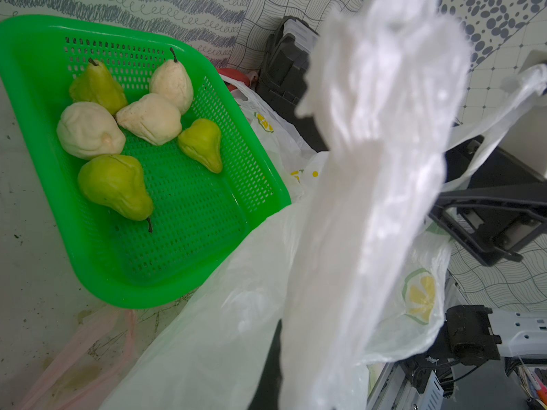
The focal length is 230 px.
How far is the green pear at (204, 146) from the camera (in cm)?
37.0
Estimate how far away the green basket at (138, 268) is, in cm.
29.7
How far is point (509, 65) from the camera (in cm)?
53.6
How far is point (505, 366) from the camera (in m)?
0.647
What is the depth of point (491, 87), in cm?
56.5
